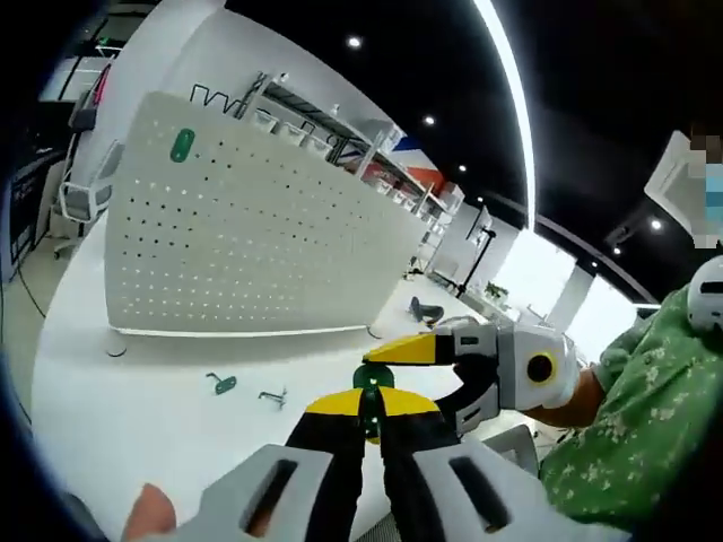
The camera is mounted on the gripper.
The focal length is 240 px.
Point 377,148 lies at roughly 2629 millimeters from the camera.
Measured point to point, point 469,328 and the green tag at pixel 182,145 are 376 millimeters apart.
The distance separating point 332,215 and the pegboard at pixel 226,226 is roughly 196 millimeters.
